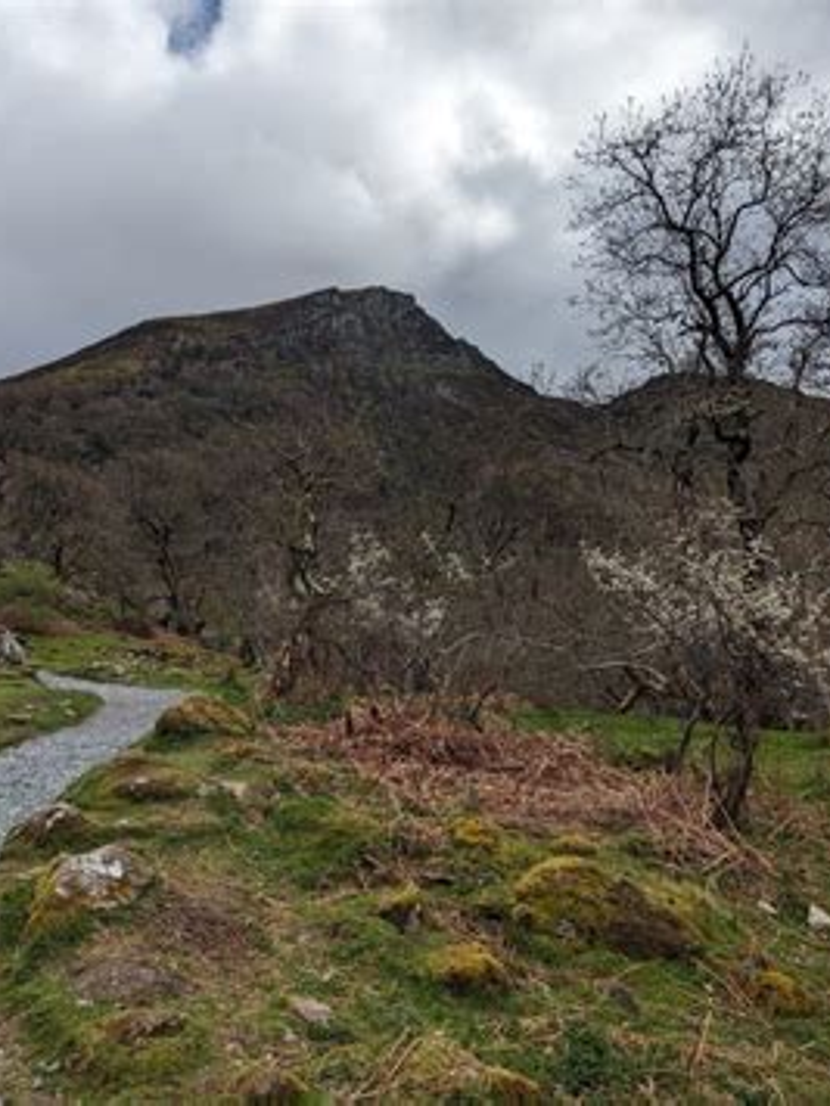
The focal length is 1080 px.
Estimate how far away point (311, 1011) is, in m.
7.215
